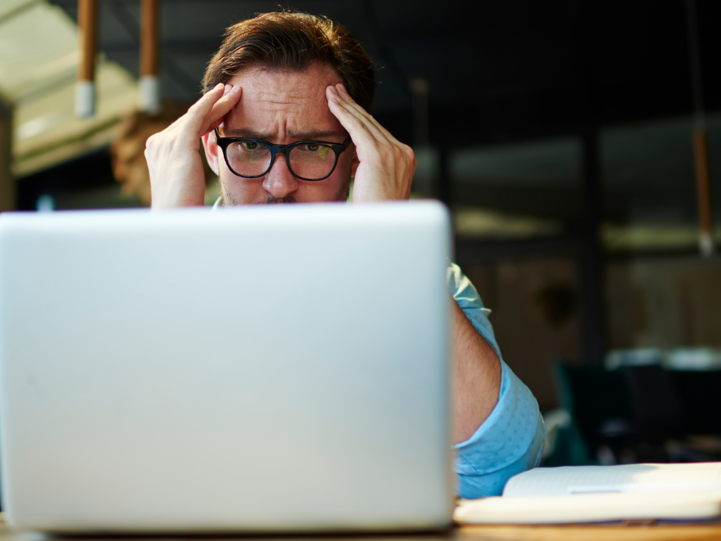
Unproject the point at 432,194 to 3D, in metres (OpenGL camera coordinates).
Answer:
(0.68, 0.71, -7.13)

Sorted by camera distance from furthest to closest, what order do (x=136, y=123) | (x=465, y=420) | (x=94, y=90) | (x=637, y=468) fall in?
(x=136, y=123) > (x=94, y=90) > (x=465, y=420) > (x=637, y=468)

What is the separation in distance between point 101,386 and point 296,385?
0.45ft

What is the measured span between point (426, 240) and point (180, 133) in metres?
0.76

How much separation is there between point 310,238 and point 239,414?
0.13 metres

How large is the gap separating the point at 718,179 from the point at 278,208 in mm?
6817

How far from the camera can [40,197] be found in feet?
23.5

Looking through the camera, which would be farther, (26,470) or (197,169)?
(197,169)

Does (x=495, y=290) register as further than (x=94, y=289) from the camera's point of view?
Yes

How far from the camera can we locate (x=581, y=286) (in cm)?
690

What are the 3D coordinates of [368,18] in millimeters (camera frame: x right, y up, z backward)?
(55, 1728, -5160)

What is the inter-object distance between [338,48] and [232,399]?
3.57 ft

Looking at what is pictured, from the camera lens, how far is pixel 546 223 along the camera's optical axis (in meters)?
7.09

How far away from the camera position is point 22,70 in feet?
19.3

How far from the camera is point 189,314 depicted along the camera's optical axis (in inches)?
20.7

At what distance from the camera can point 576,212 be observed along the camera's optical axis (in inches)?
274

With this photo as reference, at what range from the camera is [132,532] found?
55 centimetres

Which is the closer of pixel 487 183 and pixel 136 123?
pixel 136 123

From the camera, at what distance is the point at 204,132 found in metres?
1.21

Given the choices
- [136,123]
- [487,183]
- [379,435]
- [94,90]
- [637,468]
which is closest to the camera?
[379,435]

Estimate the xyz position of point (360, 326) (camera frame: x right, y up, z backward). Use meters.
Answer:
(0.00, -0.04, -0.52)

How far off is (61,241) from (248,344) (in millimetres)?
154

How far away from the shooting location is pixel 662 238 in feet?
22.8
